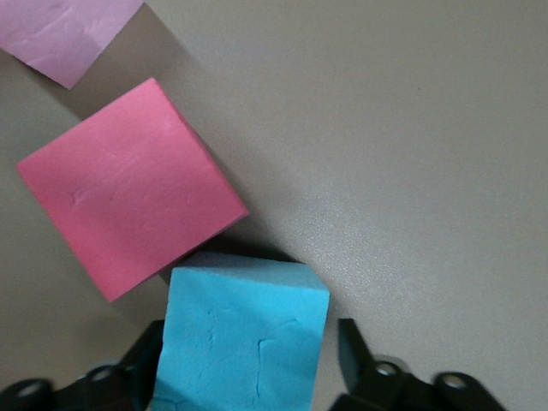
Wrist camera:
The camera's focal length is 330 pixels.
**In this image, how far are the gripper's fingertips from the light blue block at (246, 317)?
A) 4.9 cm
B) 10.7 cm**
A

